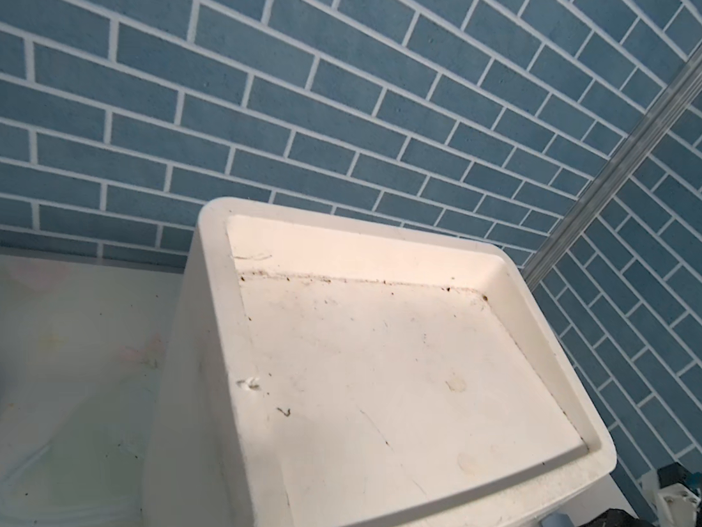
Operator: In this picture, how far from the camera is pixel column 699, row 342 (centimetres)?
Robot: 60.6 cm.
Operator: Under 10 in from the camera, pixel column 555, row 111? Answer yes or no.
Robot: No.
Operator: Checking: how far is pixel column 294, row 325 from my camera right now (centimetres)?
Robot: 25.4 cm.
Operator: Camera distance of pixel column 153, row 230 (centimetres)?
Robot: 57.9 cm.
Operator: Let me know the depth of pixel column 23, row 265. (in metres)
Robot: 0.507 m.
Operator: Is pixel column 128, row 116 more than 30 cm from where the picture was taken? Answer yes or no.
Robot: Yes.
